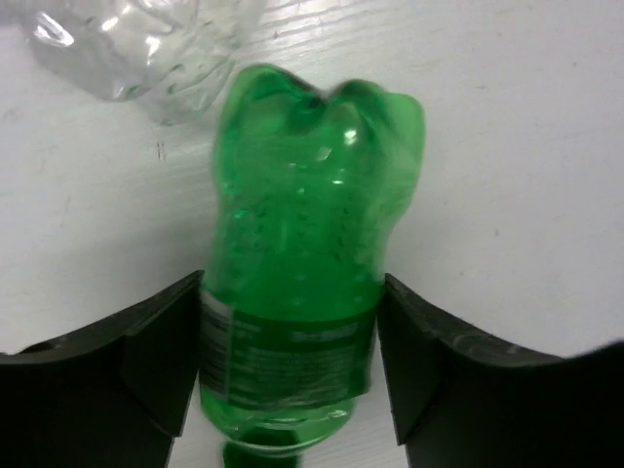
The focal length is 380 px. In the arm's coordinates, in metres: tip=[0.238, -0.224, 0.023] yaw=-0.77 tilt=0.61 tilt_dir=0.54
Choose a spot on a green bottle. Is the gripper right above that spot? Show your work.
Green bottle: pixel (315, 170)
Where the gripper would land: (290, 280)
Offset right in the picture ≈ 0.002 m
Offset up in the picture ≈ 0.047 m
Picture right, in the arm's axes = (cos(yaw), sin(yaw)) = (cos(-0.77), sin(-0.77)) = (0.718, -0.696)
Picture up, in the arm's axes = (-sin(yaw), cos(yaw)) = (0.696, 0.718)
Move = offset right · picture right + offset up · picture up = 0.002 · (0.718, -0.696) + 0.047 · (0.696, 0.718) = (0.034, 0.032) m
New position = tip + move = (0.238, -0.224) + (0.034, 0.032) = (0.272, -0.192) m
Distance to move = √(0.034² + 0.032²) = 0.047 m
Lined up (within 0.02 m)? 0.047 ≥ 0.02, so no
